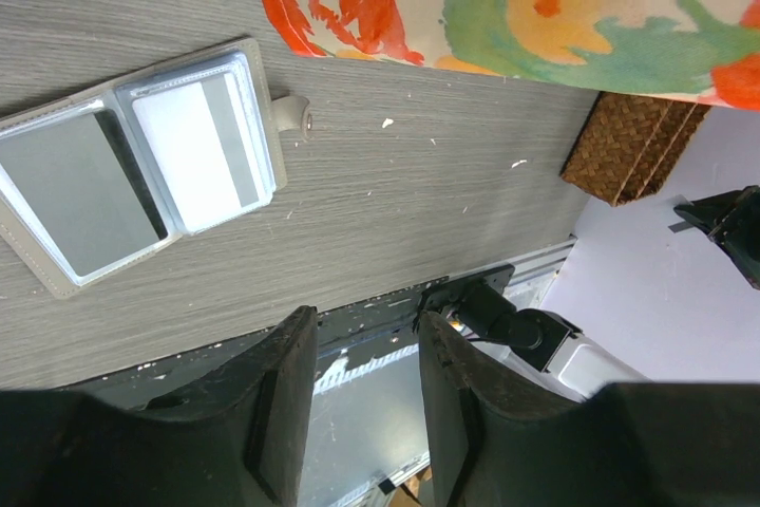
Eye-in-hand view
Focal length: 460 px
Which way, and how far, should the hand shift sideways to be centered on the card holder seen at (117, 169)?
a) 5.2 inches to the left
b) 5.2 inches to the right
a

How far into the scene is the card holder, counting from the camera?
a) 9.4 inches
b) 5.6 inches
c) 15.8 inches
d) 26.6 inches
a

